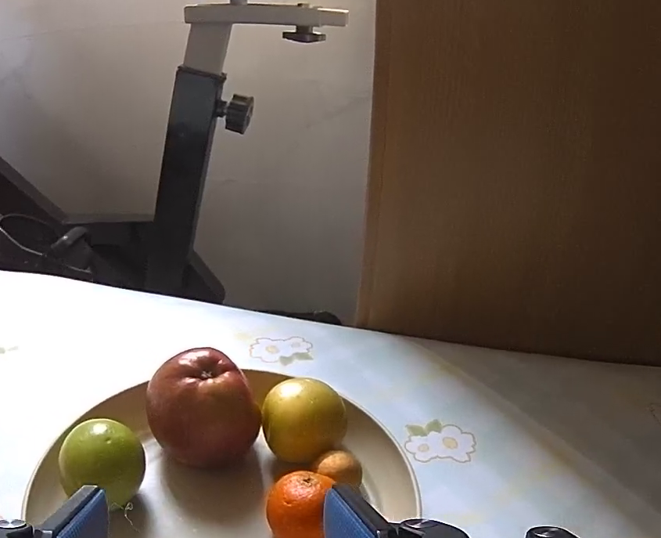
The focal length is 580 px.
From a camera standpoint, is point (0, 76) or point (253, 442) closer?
point (253, 442)

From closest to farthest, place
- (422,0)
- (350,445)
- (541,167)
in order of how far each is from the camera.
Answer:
(350,445)
(422,0)
(541,167)

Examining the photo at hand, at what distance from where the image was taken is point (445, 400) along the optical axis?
14.89 inches

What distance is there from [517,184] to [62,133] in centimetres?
95.6

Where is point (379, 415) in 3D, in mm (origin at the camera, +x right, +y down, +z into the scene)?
(32, 90, 360)

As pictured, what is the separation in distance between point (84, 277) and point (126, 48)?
21.75 inches

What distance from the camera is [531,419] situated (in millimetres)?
368

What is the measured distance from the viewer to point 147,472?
0.29 metres

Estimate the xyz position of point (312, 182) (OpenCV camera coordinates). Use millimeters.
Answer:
(-30, -157, 1066)

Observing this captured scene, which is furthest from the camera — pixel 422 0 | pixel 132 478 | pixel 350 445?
pixel 422 0

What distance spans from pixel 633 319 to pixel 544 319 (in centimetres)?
8.1

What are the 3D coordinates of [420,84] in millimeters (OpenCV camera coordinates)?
(65, -128, 391)

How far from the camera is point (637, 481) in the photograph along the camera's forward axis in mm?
318

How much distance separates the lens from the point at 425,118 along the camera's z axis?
15.79 inches

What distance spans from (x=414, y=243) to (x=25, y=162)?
974 millimetres

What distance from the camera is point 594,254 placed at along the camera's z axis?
1.390 feet

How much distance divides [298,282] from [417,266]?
0.71 metres

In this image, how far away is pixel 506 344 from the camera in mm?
468

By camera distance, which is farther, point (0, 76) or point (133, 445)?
point (0, 76)

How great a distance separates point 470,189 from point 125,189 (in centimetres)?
85.6

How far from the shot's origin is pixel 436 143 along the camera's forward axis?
1.339 feet

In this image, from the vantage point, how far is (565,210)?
0.41m

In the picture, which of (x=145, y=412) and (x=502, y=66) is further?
(x=502, y=66)
